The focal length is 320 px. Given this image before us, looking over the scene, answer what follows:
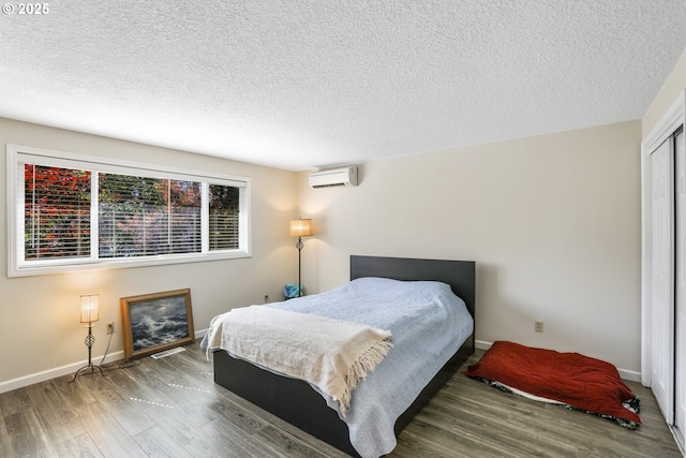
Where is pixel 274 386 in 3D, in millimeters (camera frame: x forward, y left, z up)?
(2258, 485, -1122)

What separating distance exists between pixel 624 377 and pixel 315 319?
2806mm

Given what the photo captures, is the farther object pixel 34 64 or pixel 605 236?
pixel 605 236

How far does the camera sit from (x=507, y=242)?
3.40 meters

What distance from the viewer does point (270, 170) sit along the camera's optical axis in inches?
191

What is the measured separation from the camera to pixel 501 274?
11.3 feet

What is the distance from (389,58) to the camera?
5.87 feet

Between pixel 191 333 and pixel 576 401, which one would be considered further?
pixel 191 333

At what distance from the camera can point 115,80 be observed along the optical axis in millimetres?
2041

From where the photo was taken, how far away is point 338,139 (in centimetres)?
340

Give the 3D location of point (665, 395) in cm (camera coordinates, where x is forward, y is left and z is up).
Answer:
(221, -224, -116)

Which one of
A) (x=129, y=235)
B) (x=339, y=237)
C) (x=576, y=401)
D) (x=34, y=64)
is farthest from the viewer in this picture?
(x=339, y=237)

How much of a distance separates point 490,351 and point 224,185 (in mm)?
3768

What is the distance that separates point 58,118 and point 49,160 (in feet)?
1.52

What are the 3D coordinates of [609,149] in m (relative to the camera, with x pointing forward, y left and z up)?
(2.88, -2.42, 0.72)

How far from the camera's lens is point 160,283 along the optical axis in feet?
12.0

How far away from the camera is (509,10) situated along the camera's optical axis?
4.58 feet

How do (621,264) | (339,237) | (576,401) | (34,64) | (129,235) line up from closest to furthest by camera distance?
(34,64), (576,401), (621,264), (129,235), (339,237)

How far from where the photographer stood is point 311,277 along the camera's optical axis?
5.07 meters

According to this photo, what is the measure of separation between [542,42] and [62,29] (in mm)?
2382

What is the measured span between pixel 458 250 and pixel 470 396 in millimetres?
1611

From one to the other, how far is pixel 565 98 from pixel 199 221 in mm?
4045

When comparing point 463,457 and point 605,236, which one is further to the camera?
point 605,236
